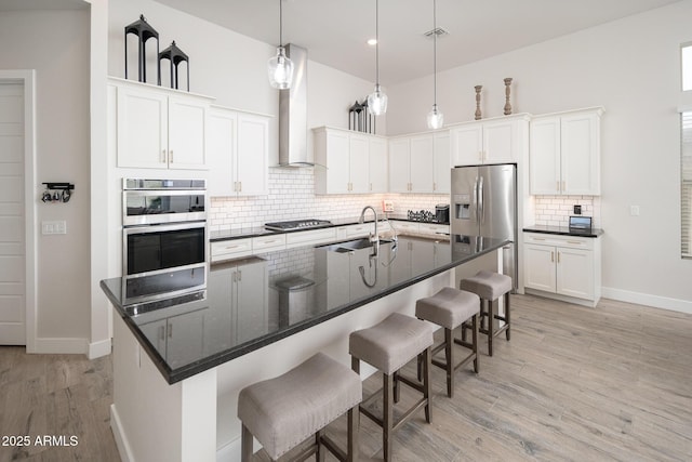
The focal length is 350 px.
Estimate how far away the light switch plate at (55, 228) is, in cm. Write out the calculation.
Edges: (41, 228), (66, 227)
True span ≈ 22.9 cm
Span in the image = sqrt((66 - 41)^2 + (228 - 227)^2) = 25 px
Depth = focal length * true span / span in the image = 350 * 22.9 / 25 = 320.6 cm
